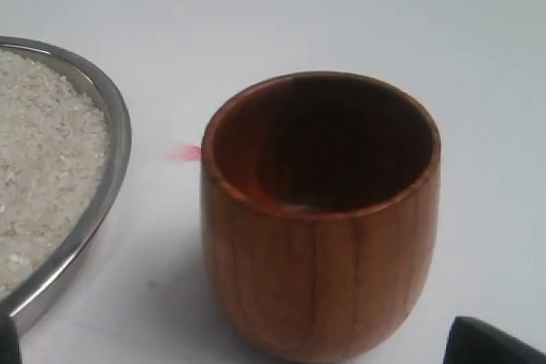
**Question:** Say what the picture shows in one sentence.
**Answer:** The picture shows a wooden cup on a white surface beside a metal container of white, rice-like grains.

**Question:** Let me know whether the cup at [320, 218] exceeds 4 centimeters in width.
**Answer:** yes

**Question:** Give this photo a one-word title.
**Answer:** Cup

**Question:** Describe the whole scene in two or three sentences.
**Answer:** A reddish-brown wooden cup with visible grain stands on a white surface, with a small red mark behind it. To its left is part of a round metal container filled with white, rice-like grains. Dark shapes, probably the gripper's fingers, show at the lower corners.

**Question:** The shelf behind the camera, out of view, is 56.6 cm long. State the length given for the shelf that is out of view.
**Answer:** The shelf is 56.6 cm long.

